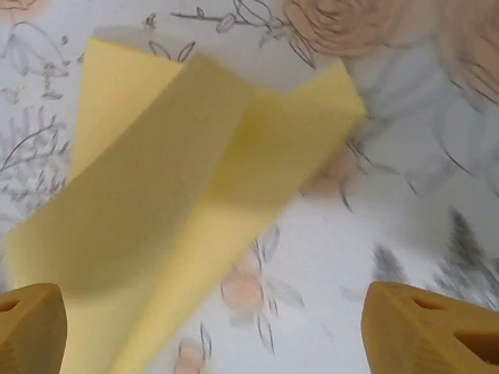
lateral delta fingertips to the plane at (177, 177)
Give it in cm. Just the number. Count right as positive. -0.9
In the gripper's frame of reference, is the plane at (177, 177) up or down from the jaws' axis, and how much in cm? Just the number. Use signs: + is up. 1.4
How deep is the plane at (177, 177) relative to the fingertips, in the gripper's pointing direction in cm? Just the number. 2.8
